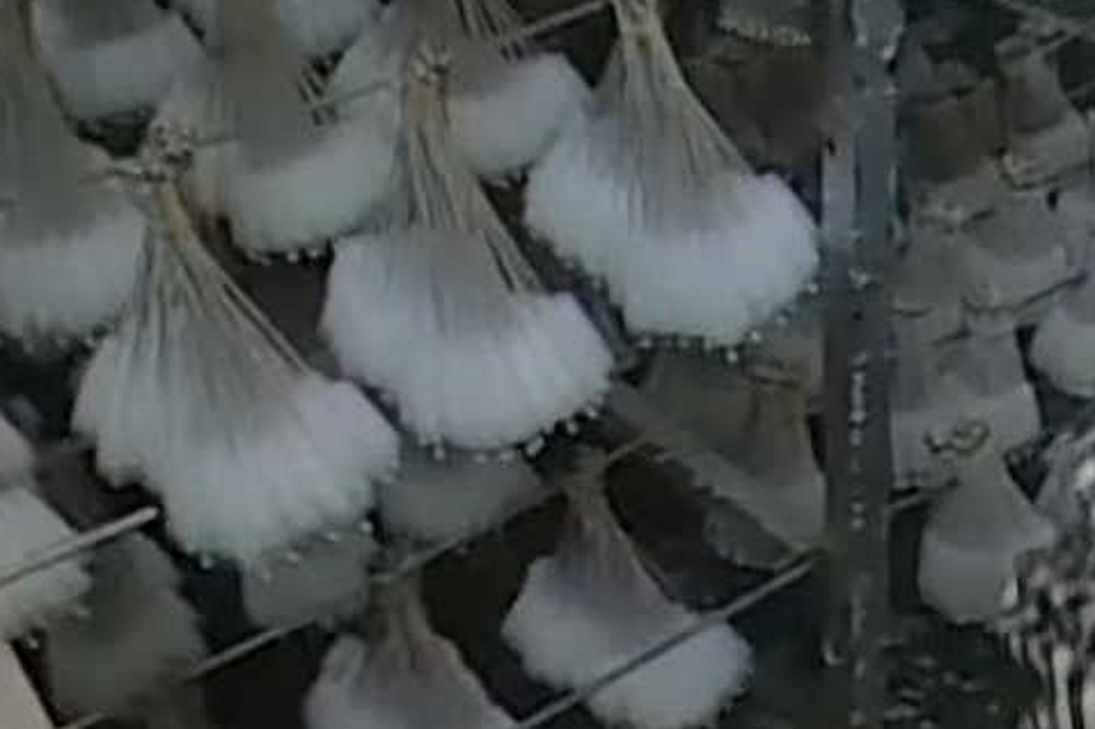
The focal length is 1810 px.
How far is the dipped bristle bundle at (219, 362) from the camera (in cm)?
92.3
